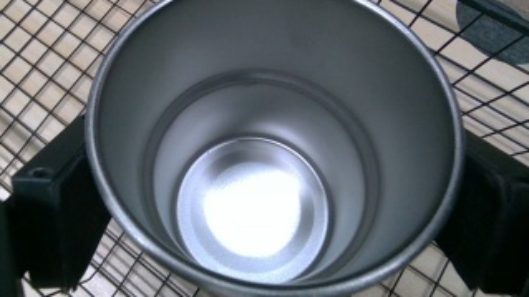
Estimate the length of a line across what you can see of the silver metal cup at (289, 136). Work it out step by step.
Actual span ≈ 7.2 cm
Endpoints: (87, 136), (461, 136)
Span in the image = 461 - 87 = 374 px
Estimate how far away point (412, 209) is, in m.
0.074
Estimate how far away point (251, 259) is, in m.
0.106
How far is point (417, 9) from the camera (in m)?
0.183
